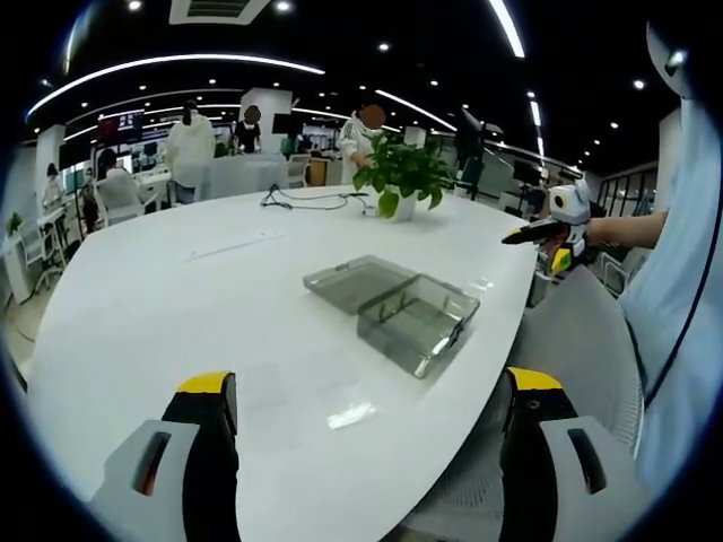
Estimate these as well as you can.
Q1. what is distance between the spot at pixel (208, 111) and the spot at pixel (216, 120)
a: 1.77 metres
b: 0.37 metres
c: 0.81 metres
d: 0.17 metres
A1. b

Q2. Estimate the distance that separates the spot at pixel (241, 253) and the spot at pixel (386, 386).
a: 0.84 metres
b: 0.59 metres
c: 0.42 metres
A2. c

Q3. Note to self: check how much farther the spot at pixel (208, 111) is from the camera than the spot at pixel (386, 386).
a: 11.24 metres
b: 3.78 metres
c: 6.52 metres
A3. b

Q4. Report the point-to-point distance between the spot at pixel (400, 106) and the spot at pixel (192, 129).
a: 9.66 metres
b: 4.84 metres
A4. b

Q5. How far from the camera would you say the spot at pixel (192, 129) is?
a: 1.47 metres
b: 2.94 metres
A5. a

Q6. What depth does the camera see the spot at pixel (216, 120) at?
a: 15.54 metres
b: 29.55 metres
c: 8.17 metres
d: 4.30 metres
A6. d

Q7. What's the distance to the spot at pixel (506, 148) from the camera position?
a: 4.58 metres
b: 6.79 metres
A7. a

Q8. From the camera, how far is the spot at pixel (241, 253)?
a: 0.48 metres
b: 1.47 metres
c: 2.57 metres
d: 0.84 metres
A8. a

